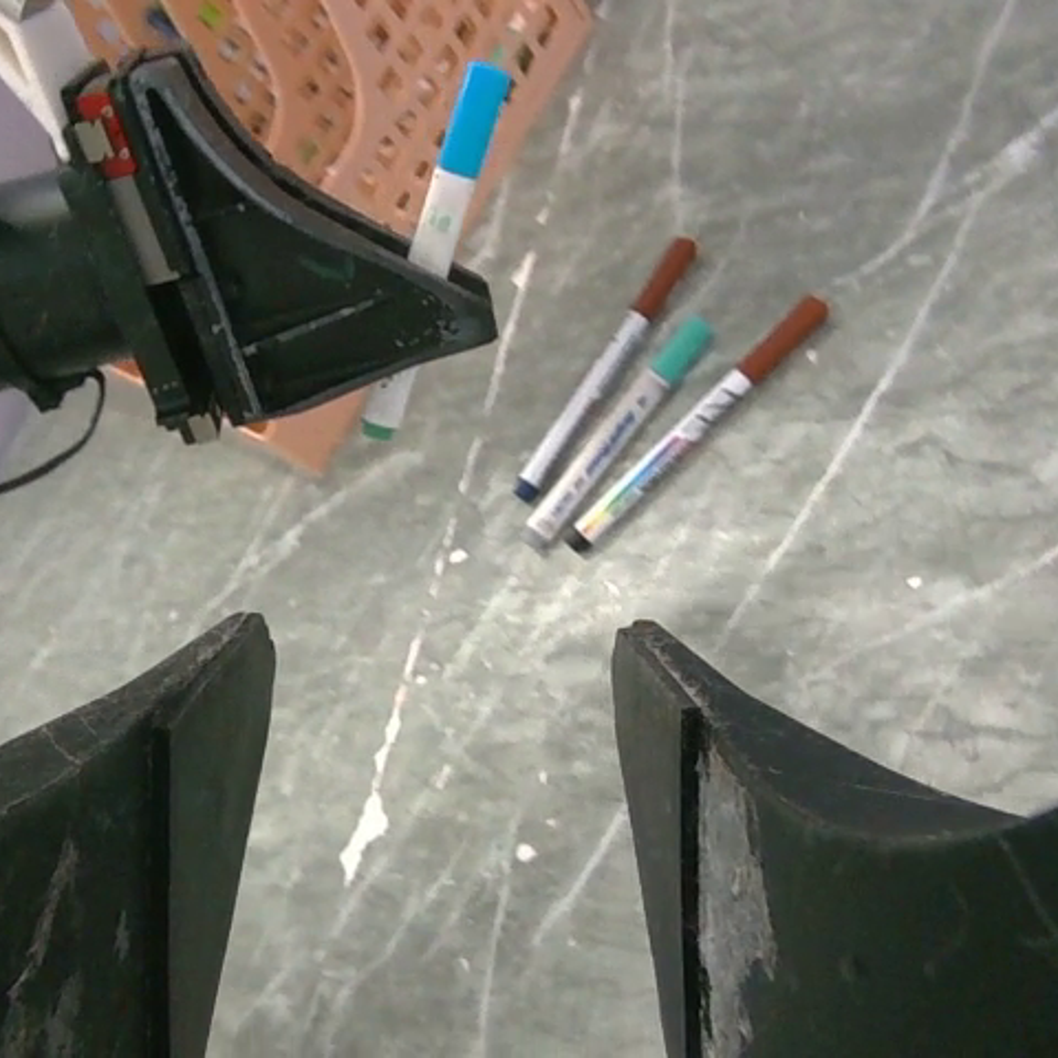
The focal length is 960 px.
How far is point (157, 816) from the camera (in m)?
0.098
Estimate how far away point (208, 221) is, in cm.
25.7
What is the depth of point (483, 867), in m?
0.370
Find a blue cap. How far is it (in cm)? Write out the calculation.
Pixel: (486, 82)
Opposite edges: (455, 172), (493, 66)
Span in pixels = sqrt((493 - 455)^2 + (172 - 66)^2) = 113 px
Real span: about 3.0 cm
Distance from the camera = focal length * real span / span in pixels = 960 * 3.0 / 113 = 25.5 cm
